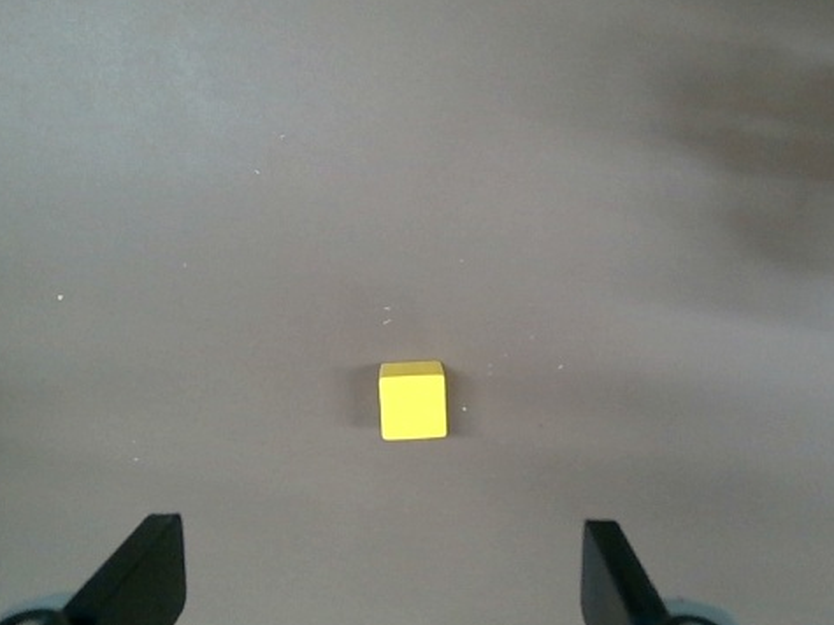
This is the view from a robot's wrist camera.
Is the yellow block less than 100 mm from the gripper's fingertips? Reply YES or NO.
Answer: NO.
